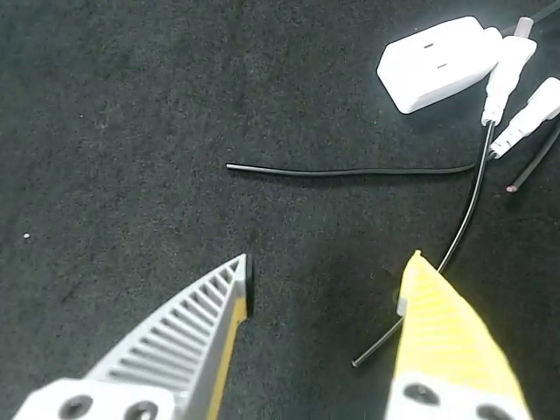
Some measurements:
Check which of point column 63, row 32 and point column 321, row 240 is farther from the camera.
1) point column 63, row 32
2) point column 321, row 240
1
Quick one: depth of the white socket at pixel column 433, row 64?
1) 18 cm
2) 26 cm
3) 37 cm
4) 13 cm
1
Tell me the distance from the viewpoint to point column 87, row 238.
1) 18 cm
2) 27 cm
1
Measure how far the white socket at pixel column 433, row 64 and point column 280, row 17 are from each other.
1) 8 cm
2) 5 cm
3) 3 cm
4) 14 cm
1
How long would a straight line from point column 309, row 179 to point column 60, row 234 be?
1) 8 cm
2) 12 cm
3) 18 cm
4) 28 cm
2
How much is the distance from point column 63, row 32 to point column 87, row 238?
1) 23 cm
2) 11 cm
2
